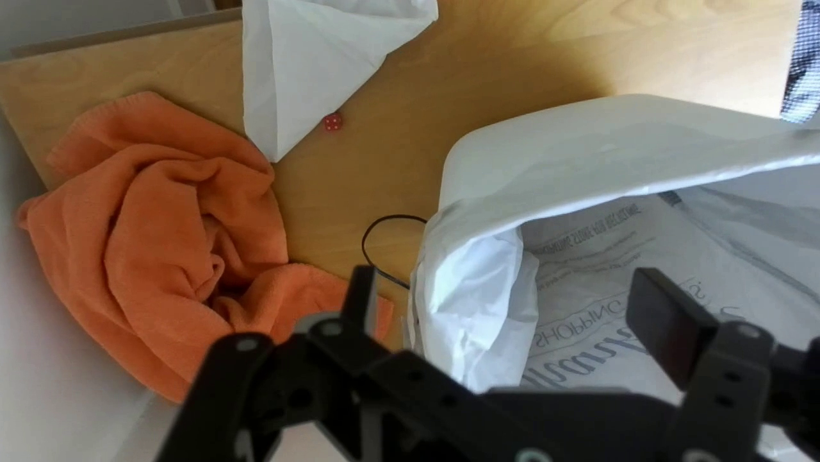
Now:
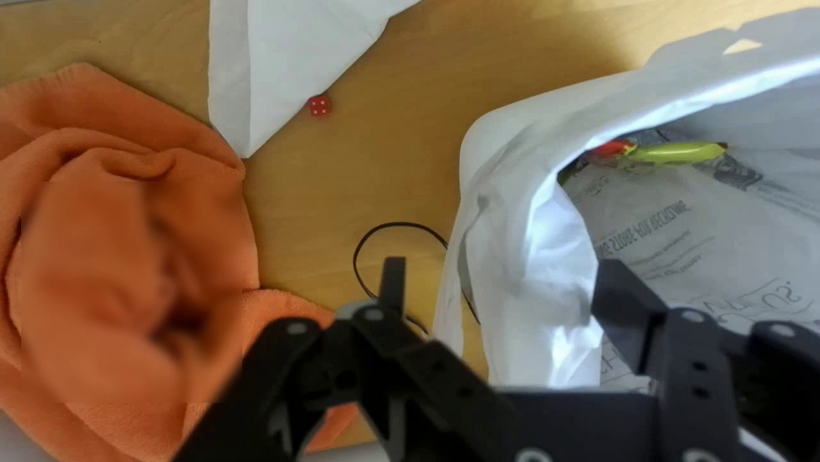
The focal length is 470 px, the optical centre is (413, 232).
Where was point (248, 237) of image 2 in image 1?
[278, 225]
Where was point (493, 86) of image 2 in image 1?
[478, 104]
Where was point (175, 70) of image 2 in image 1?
[217, 93]
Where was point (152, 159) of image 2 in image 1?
[202, 166]
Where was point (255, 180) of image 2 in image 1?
[283, 179]
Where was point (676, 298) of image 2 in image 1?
[612, 288]
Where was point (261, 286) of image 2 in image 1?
[290, 261]
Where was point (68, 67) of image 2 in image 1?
[135, 93]
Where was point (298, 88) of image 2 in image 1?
[315, 109]
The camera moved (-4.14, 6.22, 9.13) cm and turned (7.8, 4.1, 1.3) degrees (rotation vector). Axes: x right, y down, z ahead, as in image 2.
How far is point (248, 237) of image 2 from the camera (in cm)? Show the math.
Match in image 1: (278, 225)
Lens distortion: small
Corrected for the turn = (278, 225) rotated by (-7.8, -4.1, -1.3) degrees = (240, 293)
Disparity in y = 293 - 237 = 56 px
Pixels from centre = 293 - 232 = 61 px
Depth = (focal length · move down - pixels from centre · move ahead) / disparity = (470 · 6.22 - 61 · 9.13) / 56 = (2923.4 - 556.93) / 56 = 2366.47 / 56 = 42.3 cm
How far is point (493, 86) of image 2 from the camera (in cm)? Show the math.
Match in image 1: (478, 104)
Lens distortion: small
Corrected for the turn = (478, 104) rotated by (-7.8, -4.1, -1.3) degrees = (441, 170)
Disparity in y = 170 - 86 = 84 px
Pixels from centre = 170 - 232 = -62 px
Depth = (focal length · move down - pixels from centre · move ahead) / disparity = (470 · 6.22 - (-62) · 9.13) / 84 = (2923.4 - (-566.06)) / 84 = 3489.46 / 84 = 41.5 cm
